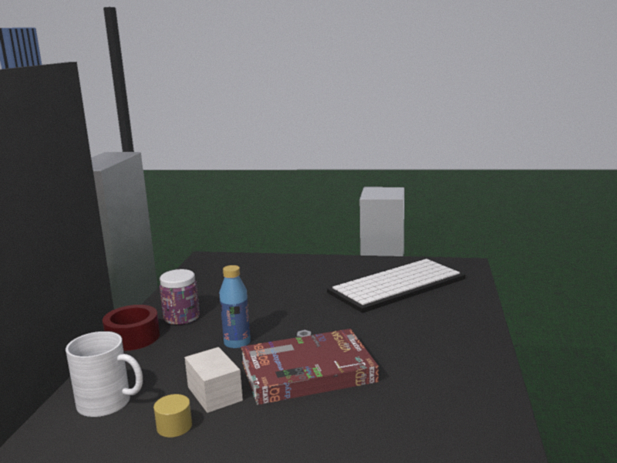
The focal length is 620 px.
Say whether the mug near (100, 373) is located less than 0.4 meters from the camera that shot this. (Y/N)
N
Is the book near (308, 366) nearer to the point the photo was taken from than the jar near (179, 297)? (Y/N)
Y
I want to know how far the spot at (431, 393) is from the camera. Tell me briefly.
I'd say 0.997 meters.
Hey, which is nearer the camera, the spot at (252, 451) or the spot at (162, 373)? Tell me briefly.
That would be the spot at (252, 451).
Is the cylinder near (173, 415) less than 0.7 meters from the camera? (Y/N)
N
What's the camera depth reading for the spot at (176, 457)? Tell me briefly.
0.869 meters.
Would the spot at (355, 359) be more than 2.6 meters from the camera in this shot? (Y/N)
N
